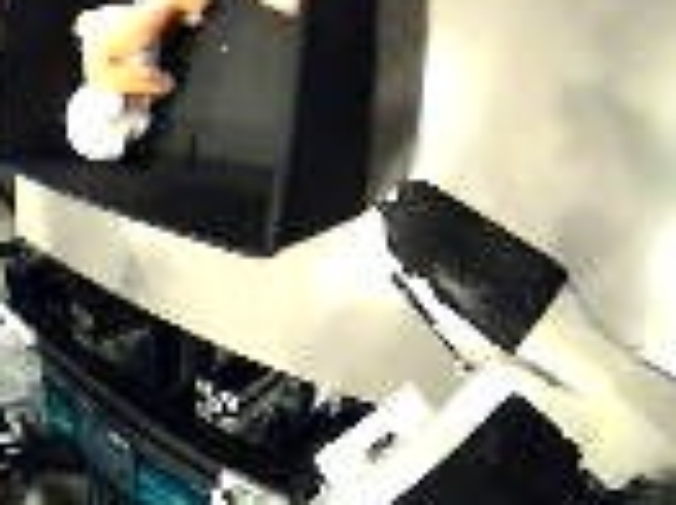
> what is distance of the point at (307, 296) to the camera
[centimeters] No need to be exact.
34 centimeters.
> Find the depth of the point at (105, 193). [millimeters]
Approximately 255 millimeters.
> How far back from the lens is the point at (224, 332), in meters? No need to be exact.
Approximately 0.39 meters.
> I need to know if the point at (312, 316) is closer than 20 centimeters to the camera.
No
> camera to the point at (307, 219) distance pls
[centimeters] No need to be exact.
Depth: 21 centimeters.
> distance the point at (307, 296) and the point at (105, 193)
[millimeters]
They're about 184 millimeters apart.
